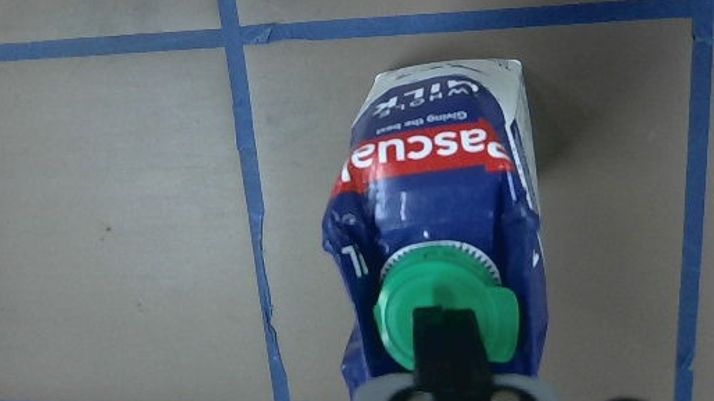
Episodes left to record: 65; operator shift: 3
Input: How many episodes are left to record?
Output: 65 episodes
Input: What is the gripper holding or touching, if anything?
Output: The gripper is right at the green cap of the carton and seems to be touching it.
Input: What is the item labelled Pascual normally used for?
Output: Storing and pouring milk
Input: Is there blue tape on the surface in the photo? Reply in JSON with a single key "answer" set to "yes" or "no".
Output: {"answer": "yes"}
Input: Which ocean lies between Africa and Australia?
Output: The Indian Ocean lies between Africa and Australia.
